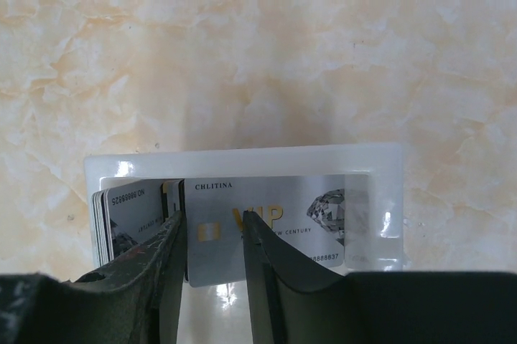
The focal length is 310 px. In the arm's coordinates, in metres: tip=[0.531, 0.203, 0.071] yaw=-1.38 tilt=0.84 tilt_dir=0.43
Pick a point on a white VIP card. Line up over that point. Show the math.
White VIP card: pixel (297, 203)
Going straight down, the gripper lands at: (217, 216)
Gap right in the picture: about 0.037 m
Gap up in the picture: about 0.005 m
Picture right, in the arm's axes = (cos(yaw), sin(yaw)) = (cos(-1.38), sin(-1.38)) = (0.190, -0.982)
Picture up, in the arm's axes = (-sin(yaw), cos(yaw)) = (0.982, 0.190)
Move = gap right * picture right + gap up * picture up = 0.037 * (0.190, -0.982) + 0.005 * (0.982, 0.190) = (0.012, -0.035) m
Target = tip + move = (0.531, 0.203) + (0.012, -0.035) = (0.543, 0.168) m
Length of the move = sqrt(0.012^2 + (-0.035)^2) = 0.037 m
Lined up to begin with (within 0.02 m)? 0.037 >= 0.02, so no
